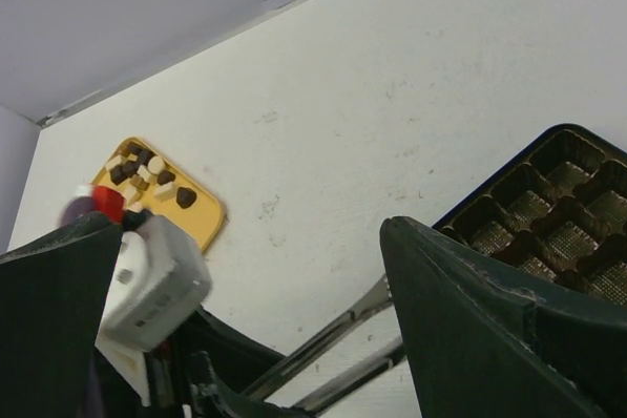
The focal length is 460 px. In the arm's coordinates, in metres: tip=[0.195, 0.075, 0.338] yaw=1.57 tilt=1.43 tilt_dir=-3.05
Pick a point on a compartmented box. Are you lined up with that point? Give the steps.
Compartmented box: pixel (577, 215)
Going straight down, the gripper lands at: (456, 353)
Error right in the image: about 0.122 m
Error up in the image: about 0.097 m
Image right, in the arm's axes = (cos(yaw), sin(yaw)) = (cos(1.57), sin(1.57)) = (0.001, 1.000)
Image up, in the arm's axes = (-sin(yaw), cos(yaw)) = (-1.000, 0.001)
Move = error right * image right + error up * image up = 0.122 * (0.001, 1.000) + 0.097 * (-1.000, 0.001) = (-0.097, 0.122) m
Target = tip + move = (0.195, 0.075) + (-0.097, 0.122) = (0.098, 0.197) m
Length of the move = sqrt((-0.097)^2 + 0.122^2) = 0.156 m
Lined up (within 0.02 m)? 0.156 >= 0.02, so no
